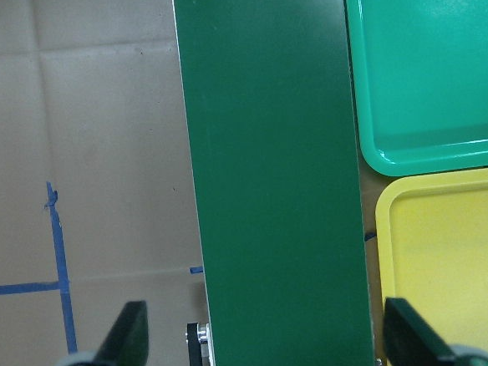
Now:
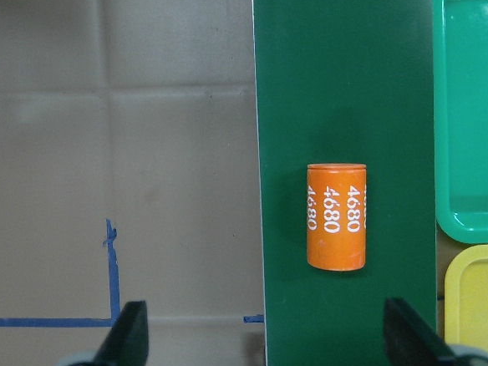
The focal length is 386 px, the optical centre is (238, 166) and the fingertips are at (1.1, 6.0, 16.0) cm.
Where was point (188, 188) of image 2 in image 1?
[125, 145]
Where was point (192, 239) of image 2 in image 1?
[133, 195]
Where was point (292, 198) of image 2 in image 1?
[220, 151]
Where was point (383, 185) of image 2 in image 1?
[305, 133]
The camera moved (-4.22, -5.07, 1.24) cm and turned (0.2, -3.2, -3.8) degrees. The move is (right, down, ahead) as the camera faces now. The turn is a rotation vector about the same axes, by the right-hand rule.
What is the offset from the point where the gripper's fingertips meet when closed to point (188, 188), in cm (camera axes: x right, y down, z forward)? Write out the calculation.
Match in image 1: (125, 145)
Lens distortion: small
With the camera's turn undone = (125, 145) rotated by (-0.2, 3.2, 3.8) degrees = (150, 140)
Shift in y = 140 - 188 = -48 px
Pixels from centre = 140 - 166 = -26 px
Depth = (focal length * move down - pixels from centre * move ahead) / shift = (386 * (-5.07) - (-26) * 1.24) / (-48) = (-1957.02 - (-32.24)) / (-48) = -1924.78 / (-48) = 40.1 cm
Right of the camera = (x - centre x) * depth / focal length = (188 - 238) * 40.1 / 386 = -5.2 cm
Down from the camera = (y - centre y) * depth / focal length = (188 - 166) * 40.1 / 386 = 2.3 cm
From the fingertips = (right, down, depth) - fingertips = (-5.2, 2.3, 40.1) - (1.1, 6.0, 16.0) = (-6.3, -3.7, 24.1) cm
Between the fingers? no
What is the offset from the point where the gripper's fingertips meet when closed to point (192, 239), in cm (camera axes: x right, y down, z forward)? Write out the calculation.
Match in image 1: (133, 195)
Lens distortion: small
With the camera's turn undone = (133, 195) rotated by (-0.2, 3.2, 3.8) degrees = (154, 190)
Shift in y = 190 - 239 = -49 px
Pixels from centre = 190 - 166 = 24 px
Depth = (focal length * move down - pixels from centre * move ahead) / shift = (386 * (-5.07) - 24 * 1.24) / (-49) = (-1957.02 - 29.76) / (-49) = -1986.78 / (-49) = 40.5 cm
Right of the camera = (x - centre x) * depth / focal length = (192 - 238) * 40.5 / 386 = -4.8 cm
Down from the camera = (y - centre y) * depth / focal length = (239 - 166) * 40.5 / 386 = 7.7 cm
From the fingertips = (right, down, depth) - fingertips = (-4.8, 7.7, 40.5) - (1.1, 6.0, 16.0) = (-5.9, 1.7, 24.5) cm
Between the fingers? no
